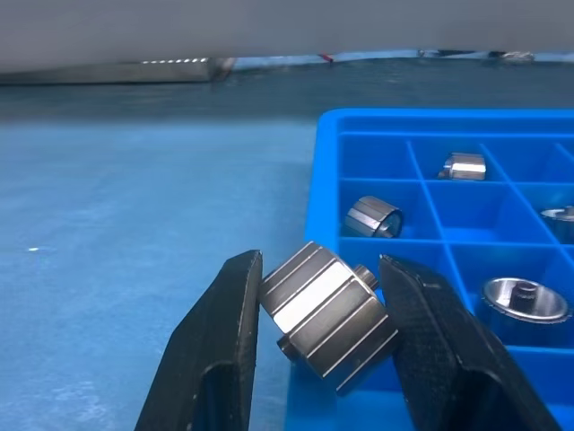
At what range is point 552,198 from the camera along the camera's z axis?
20.9 centimetres

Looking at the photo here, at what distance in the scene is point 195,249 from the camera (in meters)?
0.23

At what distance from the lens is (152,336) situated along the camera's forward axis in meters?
0.17

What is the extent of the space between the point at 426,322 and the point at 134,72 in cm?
56.2

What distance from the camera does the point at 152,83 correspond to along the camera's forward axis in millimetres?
520

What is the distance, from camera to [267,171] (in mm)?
301

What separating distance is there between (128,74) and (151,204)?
34.6 cm

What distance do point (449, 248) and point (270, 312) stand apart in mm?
108

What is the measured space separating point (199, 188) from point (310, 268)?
0.20 meters

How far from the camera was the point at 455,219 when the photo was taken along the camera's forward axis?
21.8 cm

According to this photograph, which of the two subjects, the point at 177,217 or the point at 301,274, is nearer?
the point at 301,274

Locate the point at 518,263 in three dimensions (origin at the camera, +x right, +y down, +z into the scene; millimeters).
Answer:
(111, 22, 169)

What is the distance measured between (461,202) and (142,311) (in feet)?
0.63

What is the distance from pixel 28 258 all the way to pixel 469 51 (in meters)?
0.62

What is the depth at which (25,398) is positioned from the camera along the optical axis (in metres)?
0.15

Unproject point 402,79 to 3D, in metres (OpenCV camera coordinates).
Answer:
(0.156, -0.189, 0.481)

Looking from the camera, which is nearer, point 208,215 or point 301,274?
point 301,274

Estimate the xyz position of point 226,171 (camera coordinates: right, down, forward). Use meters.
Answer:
(-0.052, -0.040, 0.305)

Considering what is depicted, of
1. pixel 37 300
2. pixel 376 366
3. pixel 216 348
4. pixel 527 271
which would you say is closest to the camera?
pixel 216 348

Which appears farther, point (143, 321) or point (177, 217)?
point (177, 217)

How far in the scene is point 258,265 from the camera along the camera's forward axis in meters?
0.11

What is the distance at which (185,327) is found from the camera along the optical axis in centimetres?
7.2

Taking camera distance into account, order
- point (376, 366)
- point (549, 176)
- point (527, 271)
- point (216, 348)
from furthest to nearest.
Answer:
point (549, 176) > point (527, 271) > point (376, 366) > point (216, 348)
